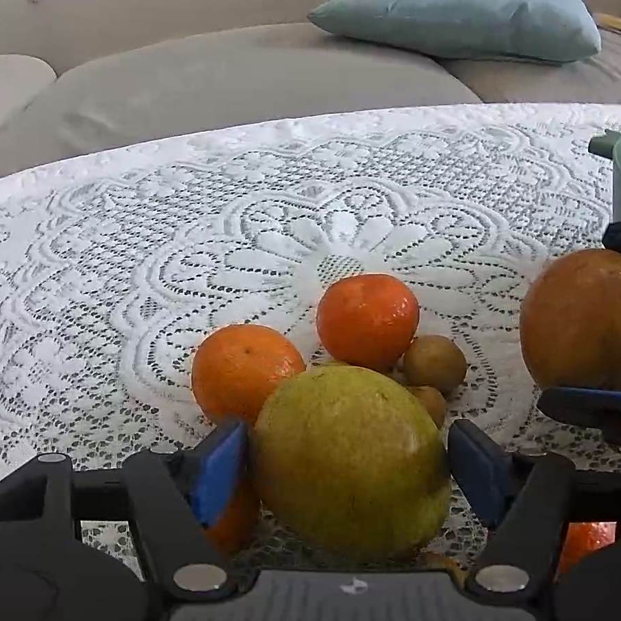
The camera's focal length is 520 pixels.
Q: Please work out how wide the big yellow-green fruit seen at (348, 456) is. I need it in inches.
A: Roughly 2 inches.
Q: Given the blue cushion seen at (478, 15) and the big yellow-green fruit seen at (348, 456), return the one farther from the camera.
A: The blue cushion.
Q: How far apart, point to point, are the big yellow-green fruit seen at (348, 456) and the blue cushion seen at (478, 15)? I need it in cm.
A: Roughly 73 centimetres.
